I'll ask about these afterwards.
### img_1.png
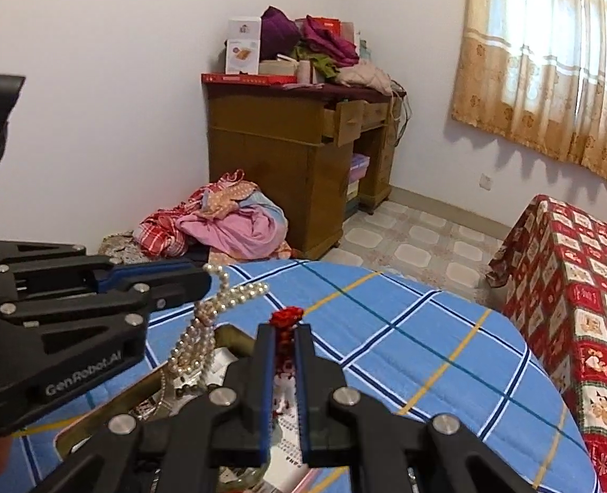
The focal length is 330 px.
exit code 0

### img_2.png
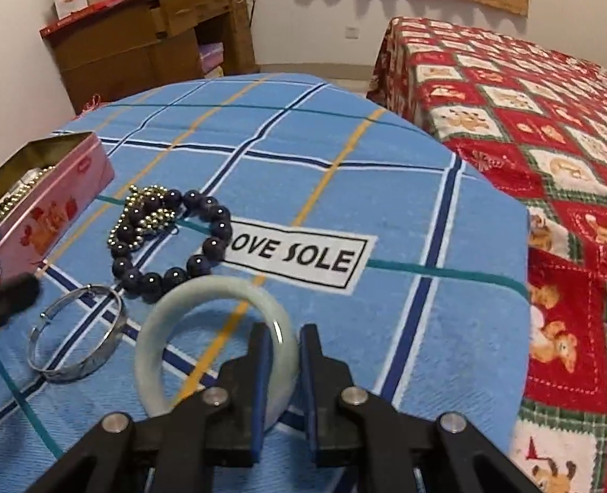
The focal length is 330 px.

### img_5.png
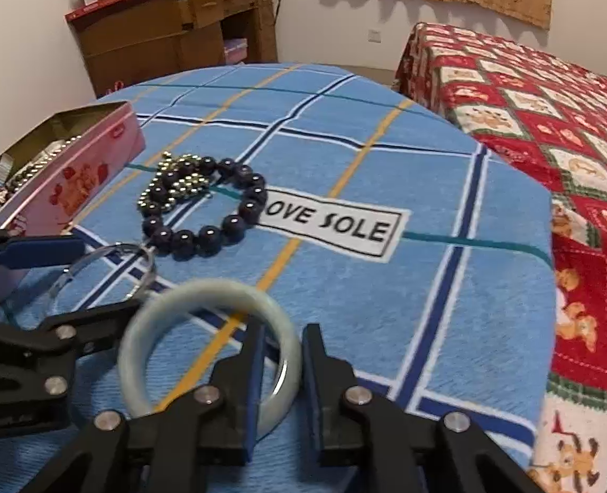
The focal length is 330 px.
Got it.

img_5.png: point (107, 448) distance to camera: 0.05 metres
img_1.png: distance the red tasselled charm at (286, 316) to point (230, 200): 1.14 metres
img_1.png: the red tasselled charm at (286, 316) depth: 0.12 metres
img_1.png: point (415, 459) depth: 0.06 metres
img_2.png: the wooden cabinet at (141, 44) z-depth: 0.93 metres
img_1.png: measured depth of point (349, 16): 1.80 metres
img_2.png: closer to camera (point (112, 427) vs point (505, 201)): point (112, 427)
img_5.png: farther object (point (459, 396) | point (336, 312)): point (336, 312)
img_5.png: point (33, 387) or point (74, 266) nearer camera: point (33, 387)
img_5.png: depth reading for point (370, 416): 0.07 metres
